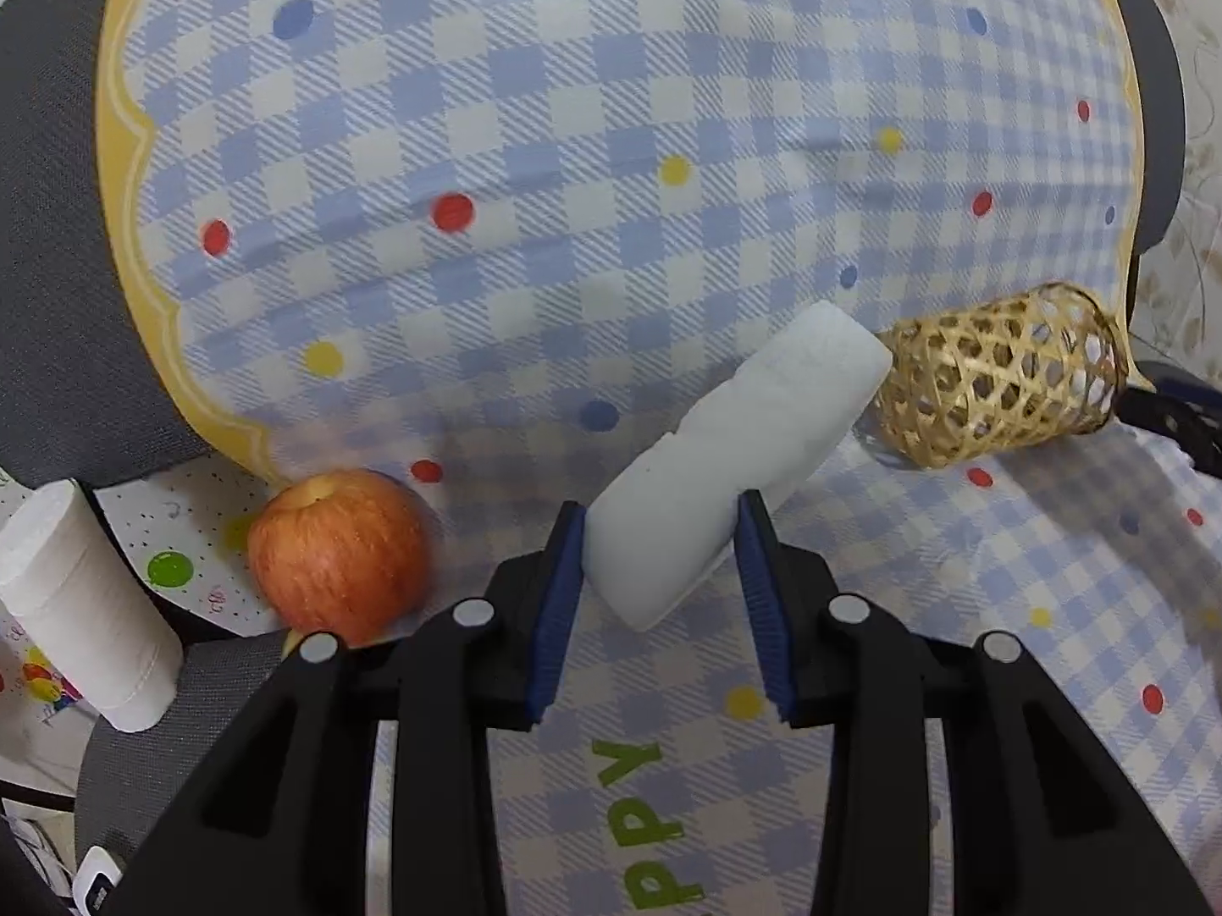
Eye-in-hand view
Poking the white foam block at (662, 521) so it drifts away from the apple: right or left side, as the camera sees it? Left.
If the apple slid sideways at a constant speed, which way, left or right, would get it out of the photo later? Right.
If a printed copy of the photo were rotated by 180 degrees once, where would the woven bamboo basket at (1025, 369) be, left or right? Left.
